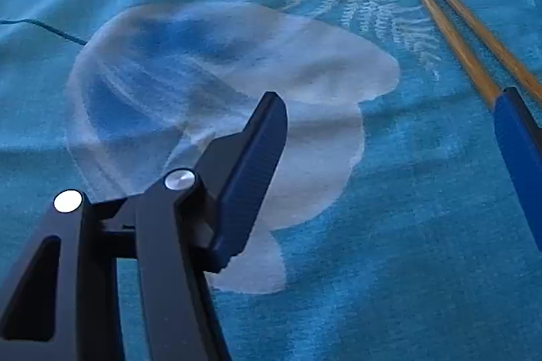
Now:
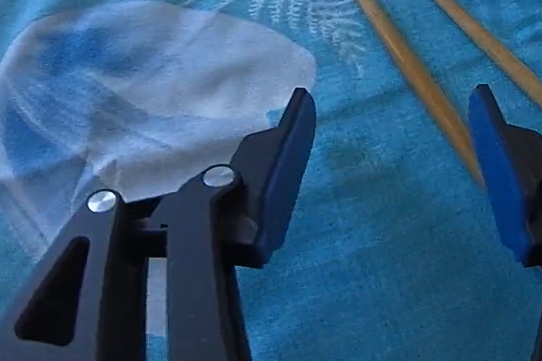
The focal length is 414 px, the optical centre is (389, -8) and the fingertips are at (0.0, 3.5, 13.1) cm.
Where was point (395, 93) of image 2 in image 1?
[465, 95]
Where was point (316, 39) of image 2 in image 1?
[400, 48]
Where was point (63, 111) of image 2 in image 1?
[159, 88]
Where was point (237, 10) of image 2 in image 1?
[330, 19]
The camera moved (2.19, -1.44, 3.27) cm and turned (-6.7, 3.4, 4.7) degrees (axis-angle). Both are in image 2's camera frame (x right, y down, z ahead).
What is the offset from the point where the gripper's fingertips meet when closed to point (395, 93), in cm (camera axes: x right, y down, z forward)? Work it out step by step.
Same point in image 1: (465, 95)
Lens distortion: small
Without the rotation = (465, 95) rotated by (6.7, -3.4, -4.7) degrees = (445, 39)
Disparity in y = 39 − 93 = -54 px
Pixels from centre = 39 − (-8) = 47 px
Depth = (focal length × move down − pixels from centre × move ahead) ÷ disparity = (414 × (-1.44) − 47 × 3.27) ÷ (-54) = (-596.16 − 153.69) ÷ (-54) = -749.85 ÷ (-54) = 13.9 cm
Right of the camera = (x − centre x) × depth ÷ focal length = (395 − 389) × 13.9 ÷ 414 = 0.2 cm
Down from the camera = (y − centre y) × depth ÷ focal length = (93 − (-8)) × 13.9 ÷ 414 = 3.4 cm
Offset = (right, down, depth) − fingertips = (0.2, 3.4, 13.9) − (0.0, 3.5, 13.1) = (0.2, -0.1, 0.8) cm
If I closed now, would that point be between the fingertips? maybe
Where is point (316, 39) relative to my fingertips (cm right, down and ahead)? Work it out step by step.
Same point in image 1: (400, 48)
Lens distortion: small
Without the rotation = (400, 48) rotated by (6.7, -3.4, -4.7) degrees = (378, -1)
Disparity in x = 378 − 316 = 62 px
Pixels from centre = 378 − 389 = -11 px
Depth = (focal length × move right − pixels from centre × move ahead) ÷ disparity = (414 × 2.19 − (-11) × 3.27) ÷ 62 = (906.66 − (-35.97)) ÷ 62 = 942.63 ÷ 62 = 15.2 cm
Right of the camera = (x − centre x) × depth ÷ focal length = (316 − 389) × 15.2 ÷ 414 = -2.7 cm
Down from the camera = (y − centre y) × depth ÷ focal length = (39 − (-8)) × 15.2 ÷ 414 = 1.7 cm
Offset = (right, down, depth) − fingertips = (-2.7, 1.7, 15.2) − (0.0, 3.5, 13.1) = (-2.7, -1.8, 2.1) cm
If I closed now, would that point be between the fingertips? no
